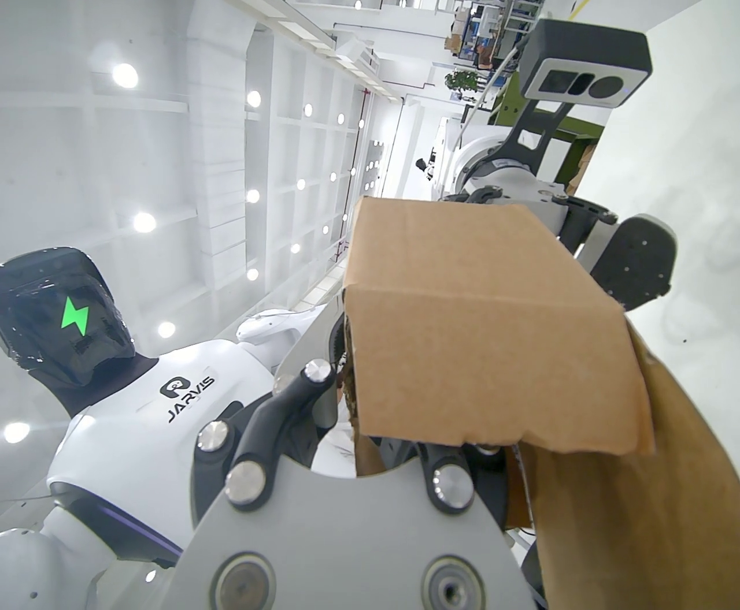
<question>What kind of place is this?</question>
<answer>It's a bright, white indoor space with many round ceiling lights, like a robotics lab or workshop.</answer>
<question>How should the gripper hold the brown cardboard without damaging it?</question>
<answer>Grip it gently to avoid crushing it</answer>
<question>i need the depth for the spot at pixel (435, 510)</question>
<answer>5.3 cm</answer>
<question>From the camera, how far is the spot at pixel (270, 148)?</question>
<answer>461.0 cm</answer>
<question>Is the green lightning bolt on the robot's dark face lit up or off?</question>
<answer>It looks lit up</answer>
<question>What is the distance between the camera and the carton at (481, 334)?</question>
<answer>6.6 cm</answer>
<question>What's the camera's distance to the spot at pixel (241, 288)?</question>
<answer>511.3 cm</answer>
